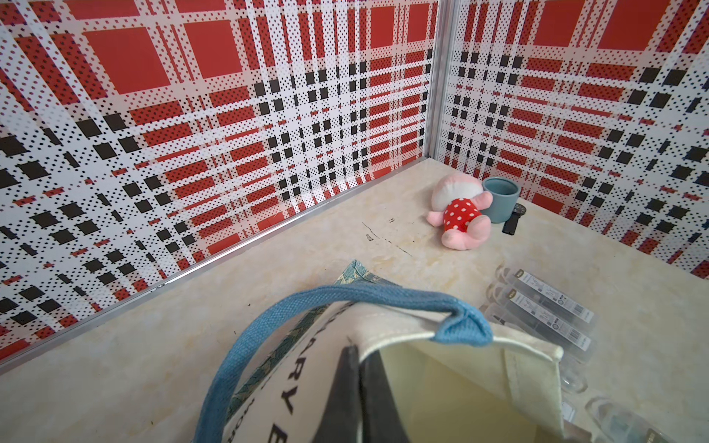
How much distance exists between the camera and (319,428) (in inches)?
2.44

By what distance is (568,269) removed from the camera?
46.7 cm

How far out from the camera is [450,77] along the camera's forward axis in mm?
710

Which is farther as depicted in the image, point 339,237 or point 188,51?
point 339,237

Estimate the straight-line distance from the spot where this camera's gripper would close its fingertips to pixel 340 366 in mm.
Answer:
15

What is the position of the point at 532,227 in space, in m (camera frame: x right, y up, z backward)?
(0.391, -0.018, -0.555)

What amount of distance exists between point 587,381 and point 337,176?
23.73 inches

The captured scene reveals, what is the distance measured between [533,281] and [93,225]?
2.506ft

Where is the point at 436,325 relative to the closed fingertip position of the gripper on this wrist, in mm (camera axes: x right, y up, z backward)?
(31, 11, -3)

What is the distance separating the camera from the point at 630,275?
45.4 centimetres

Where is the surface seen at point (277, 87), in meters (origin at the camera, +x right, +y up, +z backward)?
(-0.159, 0.246, -0.493)

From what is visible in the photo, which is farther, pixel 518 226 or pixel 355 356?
pixel 518 226

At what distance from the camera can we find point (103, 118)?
0.365m

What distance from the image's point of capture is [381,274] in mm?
475

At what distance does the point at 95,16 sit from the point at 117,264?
377 millimetres

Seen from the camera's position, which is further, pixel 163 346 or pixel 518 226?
pixel 518 226

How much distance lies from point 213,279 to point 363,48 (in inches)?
22.24

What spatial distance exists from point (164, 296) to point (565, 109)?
2.947 feet

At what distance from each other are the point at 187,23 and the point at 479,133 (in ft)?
2.272

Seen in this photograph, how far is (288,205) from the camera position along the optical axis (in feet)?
2.109

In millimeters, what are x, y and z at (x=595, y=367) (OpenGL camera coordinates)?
(328, -192, -342)

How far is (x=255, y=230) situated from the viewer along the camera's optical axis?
0.617 metres

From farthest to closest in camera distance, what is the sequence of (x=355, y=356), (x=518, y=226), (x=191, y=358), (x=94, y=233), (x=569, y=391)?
(x=518, y=226)
(x=94, y=233)
(x=191, y=358)
(x=569, y=391)
(x=355, y=356)

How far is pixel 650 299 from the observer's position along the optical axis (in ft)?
1.364

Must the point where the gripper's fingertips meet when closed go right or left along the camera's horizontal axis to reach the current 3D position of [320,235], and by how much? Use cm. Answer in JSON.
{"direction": "left", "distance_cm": 8.5}

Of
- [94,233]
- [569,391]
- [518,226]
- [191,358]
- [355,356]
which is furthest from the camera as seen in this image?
[518,226]

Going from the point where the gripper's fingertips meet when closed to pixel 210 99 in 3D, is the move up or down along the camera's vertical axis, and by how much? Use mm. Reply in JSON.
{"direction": "up", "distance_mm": 247}
